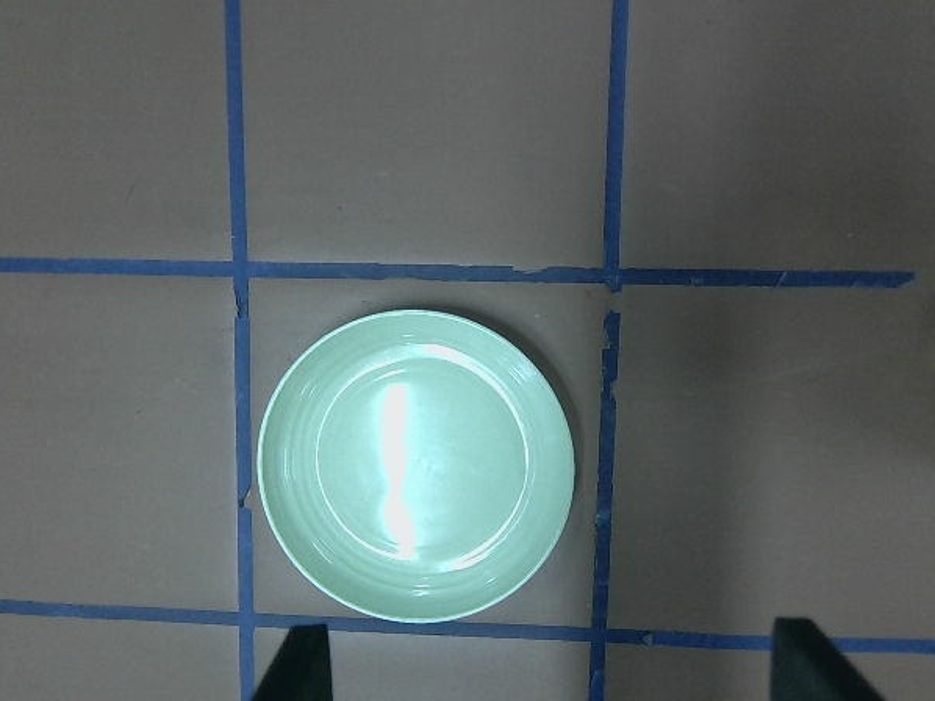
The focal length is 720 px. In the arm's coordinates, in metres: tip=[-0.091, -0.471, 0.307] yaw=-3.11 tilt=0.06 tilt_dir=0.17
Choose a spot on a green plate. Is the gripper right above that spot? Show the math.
Green plate: pixel (415, 485)
Spot straight below the gripper: (536, 412)
Error right in the picture ≈ -0.081 m
Error up in the picture ≈ -0.050 m
Picture right, in the arm's axes = (cos(yaw), sin(yaw)) = (cos(-3.11), sin(-3.11)) = (-1.000, -0.032)
Picture up, in the arm's axes = (-sin(yaw), cos(yaw)) = (0.032, -1.000)
Move = error right × picture right + error up × picture up = -0.081 × (-1.000, -0.032) + (-0.050) × (0.032, -1.000) = (0.079, 0.053) m
Target = tip + move = (-0.091, -0.471) + (0.079, 0.053) = (-0.012, -0.418) m
Distance to move = √(0.079² + 0.053²) = 0.095 m
Lined up (within 0.02 m)? 0.095 ≥ 0.02, so no
